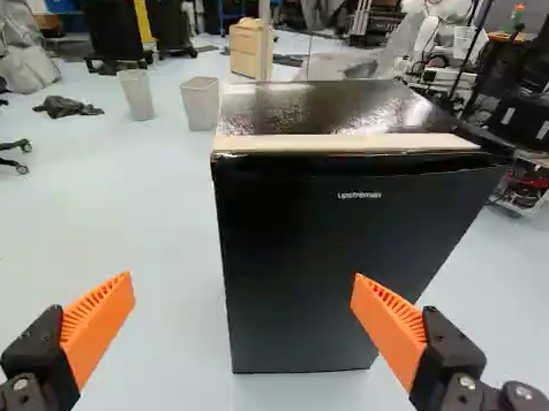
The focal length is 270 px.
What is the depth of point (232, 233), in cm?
49.8
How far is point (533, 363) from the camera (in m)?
0.93
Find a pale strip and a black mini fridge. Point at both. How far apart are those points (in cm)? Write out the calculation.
Pale strip: at (346, 143), depth ≈ 44.2 cm
Black mini fridge: at (326, 235), depth ≈ 49.9 cm
Gap across the image ≈ 15.3 cm
Depth gap = 49.9 - 44.2 = 5.7 cm
Total distance = sqrt(gap across the image^2 + depth gap^2) = sqrt(15.3^2 + 5.7^2) = 16.3 cm
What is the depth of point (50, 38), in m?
4.70
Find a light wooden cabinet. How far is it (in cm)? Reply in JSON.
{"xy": [250, 51], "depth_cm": 330.2}
